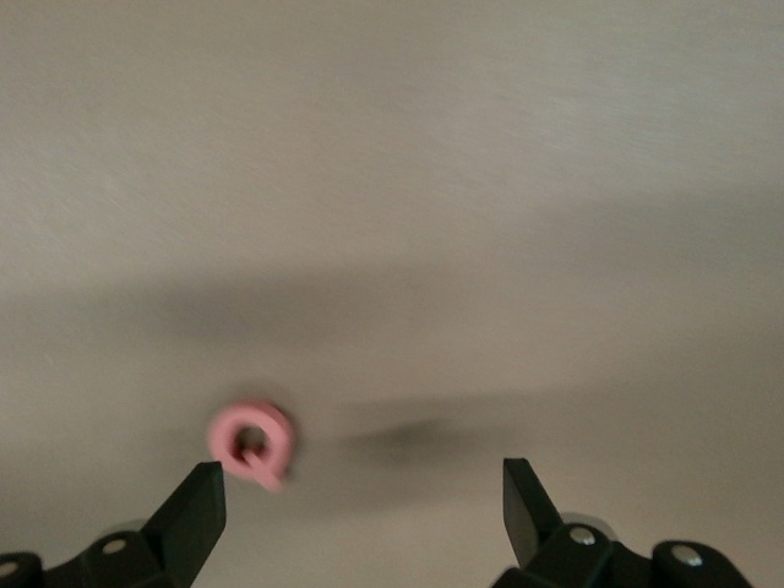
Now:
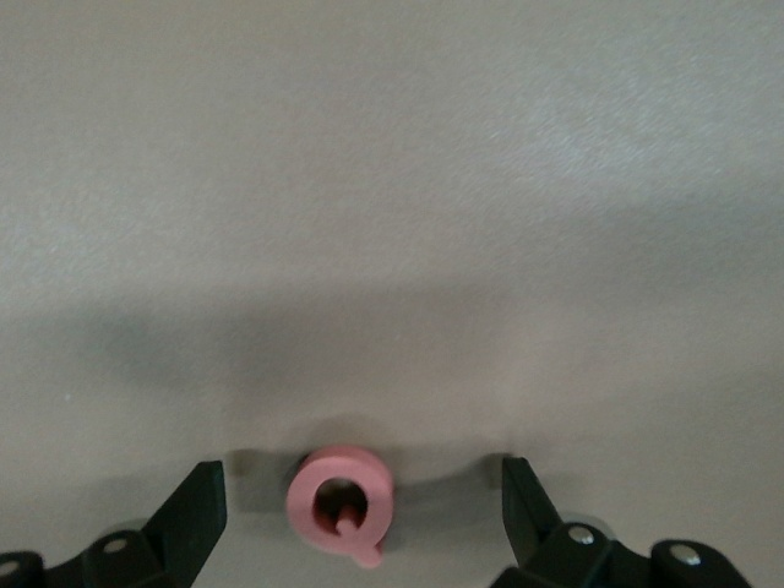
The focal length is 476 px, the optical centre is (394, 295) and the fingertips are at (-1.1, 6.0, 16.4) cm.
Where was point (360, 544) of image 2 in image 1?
[265, 473]
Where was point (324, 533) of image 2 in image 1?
[237, 464]
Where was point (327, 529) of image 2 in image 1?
[240, 461]
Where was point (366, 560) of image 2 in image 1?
[271, 486]
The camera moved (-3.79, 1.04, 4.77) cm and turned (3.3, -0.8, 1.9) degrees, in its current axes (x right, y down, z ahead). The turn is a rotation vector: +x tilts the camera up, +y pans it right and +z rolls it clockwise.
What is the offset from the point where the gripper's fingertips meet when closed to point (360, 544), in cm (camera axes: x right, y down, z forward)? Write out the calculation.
In image 1: (265, 473)
Lens distortion: small
Corrected for the turn = (265, 473) rotated by (-3.3, 0.8, -1.9) degrees = (276, 508)
Disparity in x = 276 − 360 = -84 px
Pixels from centre = 276 − 394 = -118 px
Depth = (focal length × move right − pixels from centre × move ahead) / disparity = (476 × (-3.79) − (-118) × 4.77) / (-84) = (-1804.04 − (-562.86)) / (-84) = -1241.18 / (-84) = 14.8 cm
Right of the camera = (x − centre x) × depth / focal length = (360 − 394) × 14.8 / 476 = -1.1 cm
Down from the camera = (y − centre y) × depth / focal length = (544 − 295) × 14.8 / 476 = 7.7 cm
From the fingertips = (right, down, depth) − fingertips = (-1.1, 7.7, 14.8) − (-1.1, 6.0, 16.4) = (0.0, 1.7, -1.6) cm
Between the fingers? maybe
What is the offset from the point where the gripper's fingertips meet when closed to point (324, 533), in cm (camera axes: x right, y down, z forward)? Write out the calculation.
In image 1: (237, 464)
Lens distortion: small
Corrected for the turn = (237, 464) rotated by (-3.3, 0.8, -1.9) degrees = (247, 500)
Disparity in x = 247 − 324 = -77 px
Pixels from centre = 247 − 394 = -147 px
Depth = (focal length × move right − pixels from centre × move ahead) / disparity = (476 × (-3.79) − (-147) × 4.77) / (-77) = (-1804.04 − (-701.19)) / (-77) = -1102.85 / (-77) = 14.3 cm
Right of the camera = (x − centre x) × depth / focal length = (324 − 394) × 14.3 / 476 = -2.1 cm
Down from the camera = (y − centre y) × depth / focal length = (533 − 295) × 14.3 / 476 = 7.2 cm
From the fingertips = (right, down, depth) − fingertips = (-2.1, 7.2, 14.3) − (-1.1, 6.0, 16.4) = (-1.0, 1.2, -2.1) cm
Between the fingers? yes
